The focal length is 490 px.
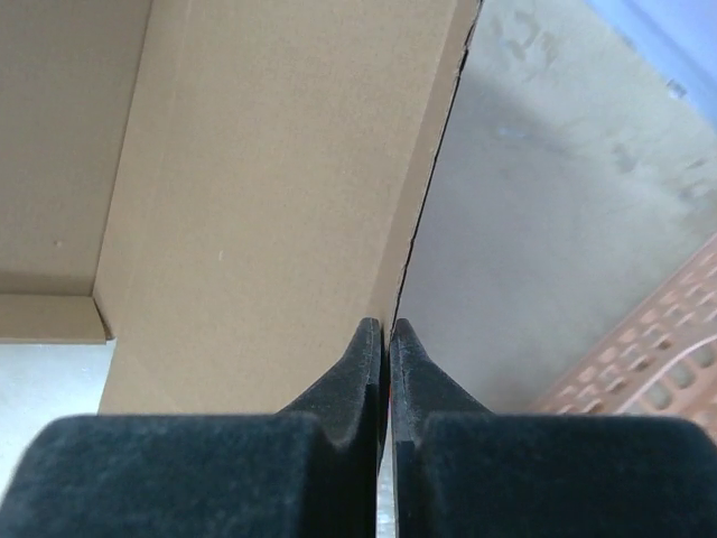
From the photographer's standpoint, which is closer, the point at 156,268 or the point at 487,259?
the point at 156,268

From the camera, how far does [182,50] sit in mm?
270

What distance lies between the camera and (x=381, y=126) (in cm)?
17.2

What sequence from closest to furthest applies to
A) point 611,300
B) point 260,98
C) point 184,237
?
point 260,98 < point 184,237 < point 611,300

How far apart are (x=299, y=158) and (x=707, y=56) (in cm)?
35.7

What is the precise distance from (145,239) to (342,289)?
16.7 cm

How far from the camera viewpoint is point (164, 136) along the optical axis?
282 mm

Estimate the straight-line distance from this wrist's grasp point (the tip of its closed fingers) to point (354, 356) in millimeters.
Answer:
43

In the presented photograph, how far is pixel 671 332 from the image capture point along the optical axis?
29.4 cm

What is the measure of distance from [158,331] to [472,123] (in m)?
0.260

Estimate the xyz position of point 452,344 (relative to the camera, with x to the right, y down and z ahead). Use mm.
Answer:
(70, 56, 359)

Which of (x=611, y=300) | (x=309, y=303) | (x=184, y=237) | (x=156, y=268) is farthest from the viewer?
(x=611, y=300)

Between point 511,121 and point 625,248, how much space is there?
0.131 meters

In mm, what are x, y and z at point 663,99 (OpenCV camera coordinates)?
(239, -133, 364)

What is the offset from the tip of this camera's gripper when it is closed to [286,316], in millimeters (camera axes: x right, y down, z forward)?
(-38, 2, 54)

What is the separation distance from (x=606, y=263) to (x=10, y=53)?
40.2cm

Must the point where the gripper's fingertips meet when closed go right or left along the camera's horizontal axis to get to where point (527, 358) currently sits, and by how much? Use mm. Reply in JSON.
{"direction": "right", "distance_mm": 118}

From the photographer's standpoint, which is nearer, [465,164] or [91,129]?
[91,129]

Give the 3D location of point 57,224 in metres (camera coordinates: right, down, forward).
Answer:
(-0.188, -0.027, 0.316)

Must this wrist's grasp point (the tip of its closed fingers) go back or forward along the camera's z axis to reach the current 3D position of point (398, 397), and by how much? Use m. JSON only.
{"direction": "back", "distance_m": 0.062}

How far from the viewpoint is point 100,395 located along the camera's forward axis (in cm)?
36.4

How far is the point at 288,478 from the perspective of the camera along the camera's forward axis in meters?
0.032

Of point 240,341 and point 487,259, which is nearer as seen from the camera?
point 240,341

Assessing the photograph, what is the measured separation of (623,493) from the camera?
1.15 inches

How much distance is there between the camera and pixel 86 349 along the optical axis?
36.4 centimetres

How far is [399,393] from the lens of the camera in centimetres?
8.9

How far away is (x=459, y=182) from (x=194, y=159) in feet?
0.632
